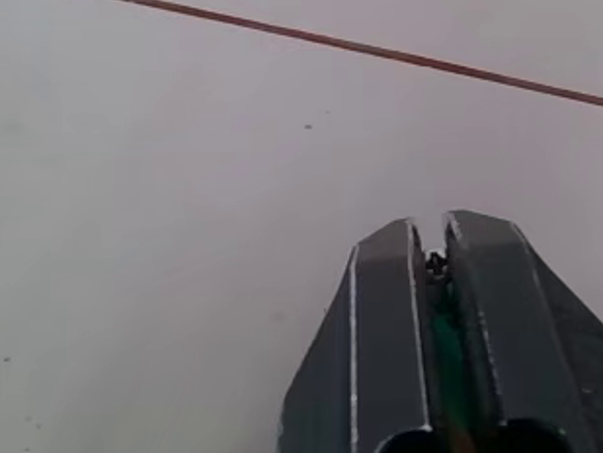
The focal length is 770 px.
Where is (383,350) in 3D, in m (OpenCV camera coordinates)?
(0.007, 0.011, 0.069)

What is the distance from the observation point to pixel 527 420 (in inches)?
2.41

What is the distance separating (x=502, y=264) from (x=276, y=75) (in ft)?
0.363

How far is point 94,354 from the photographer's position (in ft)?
0.451

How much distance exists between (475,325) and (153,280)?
87mm

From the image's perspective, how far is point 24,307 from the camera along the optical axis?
0.147 metres

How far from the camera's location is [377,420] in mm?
63

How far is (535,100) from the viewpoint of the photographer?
0.164m

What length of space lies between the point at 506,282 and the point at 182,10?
0.143 metres

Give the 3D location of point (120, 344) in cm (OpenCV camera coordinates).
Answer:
(-3.2, 2.1, 13.8)

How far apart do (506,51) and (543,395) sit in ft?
0.414

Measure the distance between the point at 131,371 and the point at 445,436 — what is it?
8.1 centimetres

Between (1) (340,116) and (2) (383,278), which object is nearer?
(2) (383,278)

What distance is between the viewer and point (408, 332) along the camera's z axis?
71 mm

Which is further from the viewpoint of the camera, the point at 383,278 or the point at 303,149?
the point at 303,149

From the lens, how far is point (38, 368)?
13.8 centimetres

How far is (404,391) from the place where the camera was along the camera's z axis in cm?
6.5

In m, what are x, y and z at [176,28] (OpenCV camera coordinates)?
(-0.031, -0.049, 0.191)

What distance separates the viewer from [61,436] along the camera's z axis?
12.9 centimetres

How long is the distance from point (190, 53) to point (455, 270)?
0.402 ft
